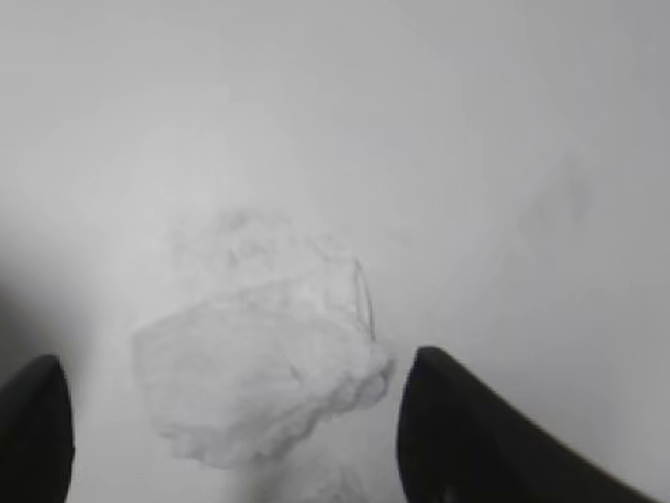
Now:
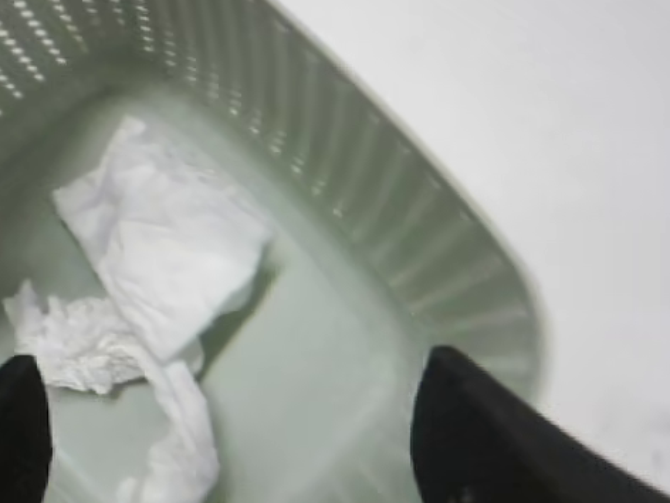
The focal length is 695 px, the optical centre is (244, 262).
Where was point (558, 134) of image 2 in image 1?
[91, 14]
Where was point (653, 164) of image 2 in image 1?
[182, 11]
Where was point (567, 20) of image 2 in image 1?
out of view
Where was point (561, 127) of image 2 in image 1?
[92, 6]
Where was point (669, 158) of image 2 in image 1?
out of view
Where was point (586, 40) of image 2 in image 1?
out of view
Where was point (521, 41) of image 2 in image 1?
out of view
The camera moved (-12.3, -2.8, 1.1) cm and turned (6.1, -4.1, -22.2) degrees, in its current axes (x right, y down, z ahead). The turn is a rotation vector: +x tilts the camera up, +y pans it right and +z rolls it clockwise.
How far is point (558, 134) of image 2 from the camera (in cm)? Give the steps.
Match in image 1: (91, 14)
Lens distortion: small
With the camera's turn undone = (91, 14) rotated by (-6.1, 4.1, 22.2) degrees = (232, 67)
Shift in x = 232 - 558 = -326 px
Pixels from centre = 232 - 244 = -12 px
Depth = (focal length * move right - pixels from centre * move ahead) / shift = (695 * (-12.3) - (-12) * 1.1) / (-326) = (-8548.5 - (-13.2)) / (-326) = -8535.3 / (-326) = 26.2 cm
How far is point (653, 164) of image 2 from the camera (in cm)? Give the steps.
Match in image 1: (182, 11)
Lens distortion: small
With the camera's turn undone = (182, 11) rotated by (-6.1, 4.1, 22.2) degrees = (314, 95)
Shift in x = 314 - 653 = -339 px
Pixels from centre = 314 - 244 = 70 px
Depth = (focal length * move right - pixels from centre * move ahead) / shift = (695 * (-12.3) - 70 * 1.1) / (-339) = (-8548.5 - 77) / (-339) = -8625.5 / (-339) = 25.4 cm
